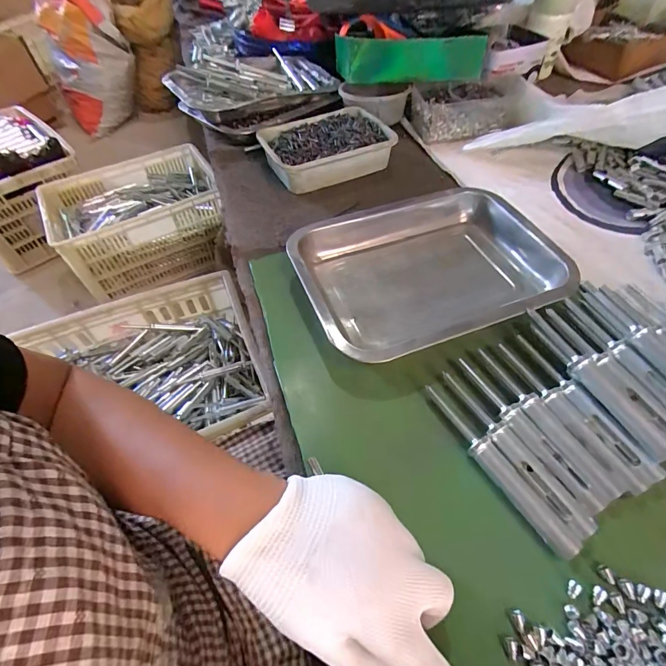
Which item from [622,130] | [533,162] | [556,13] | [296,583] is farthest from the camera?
[556,13]

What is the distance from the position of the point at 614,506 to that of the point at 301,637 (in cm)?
23.4

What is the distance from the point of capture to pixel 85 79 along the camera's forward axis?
1491 mm

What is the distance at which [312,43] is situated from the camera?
2.515 ft

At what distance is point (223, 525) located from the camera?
223 mm

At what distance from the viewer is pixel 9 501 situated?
168 millimetres

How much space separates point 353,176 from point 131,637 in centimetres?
53.2

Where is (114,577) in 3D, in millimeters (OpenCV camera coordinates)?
(-110, 123, 196)

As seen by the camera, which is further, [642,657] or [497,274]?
[497,274]

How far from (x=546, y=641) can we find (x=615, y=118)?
0.53 m

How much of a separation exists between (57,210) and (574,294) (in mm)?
1270

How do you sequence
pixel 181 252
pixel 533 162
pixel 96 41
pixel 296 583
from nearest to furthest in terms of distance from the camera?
pixel 296 583, pixel 533 162, pixel 181 252, pixel 96 41

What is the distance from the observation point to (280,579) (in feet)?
0.68

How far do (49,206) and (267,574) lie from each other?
125.3 cm

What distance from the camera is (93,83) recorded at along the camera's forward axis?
1491mm

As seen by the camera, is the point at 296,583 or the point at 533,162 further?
the point at 533,162

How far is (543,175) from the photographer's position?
0.53m

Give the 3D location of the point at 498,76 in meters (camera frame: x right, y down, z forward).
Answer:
(0.278, -0.431, 0.656)

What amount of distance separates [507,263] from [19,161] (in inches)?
52.14

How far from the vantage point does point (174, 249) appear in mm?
1150

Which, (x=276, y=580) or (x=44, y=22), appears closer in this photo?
(x=276, y=580)

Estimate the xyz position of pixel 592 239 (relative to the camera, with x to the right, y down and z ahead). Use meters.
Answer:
(0.300, -0.108, 0.451)

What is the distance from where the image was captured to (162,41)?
132.2 centimetres
